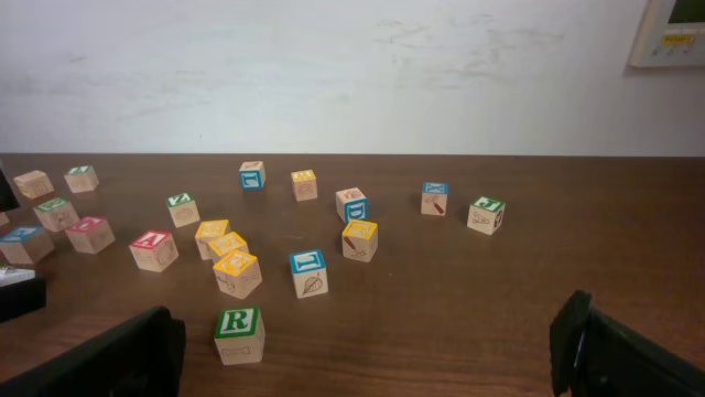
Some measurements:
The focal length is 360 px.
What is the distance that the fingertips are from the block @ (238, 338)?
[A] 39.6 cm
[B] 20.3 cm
B
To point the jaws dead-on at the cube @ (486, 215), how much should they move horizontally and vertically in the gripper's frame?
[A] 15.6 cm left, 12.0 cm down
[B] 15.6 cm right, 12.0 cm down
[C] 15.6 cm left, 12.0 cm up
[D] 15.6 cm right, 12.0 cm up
B
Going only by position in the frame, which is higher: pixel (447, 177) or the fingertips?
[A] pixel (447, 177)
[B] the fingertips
A
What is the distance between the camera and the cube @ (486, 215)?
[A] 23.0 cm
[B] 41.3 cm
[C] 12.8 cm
B
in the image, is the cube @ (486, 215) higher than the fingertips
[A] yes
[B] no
A
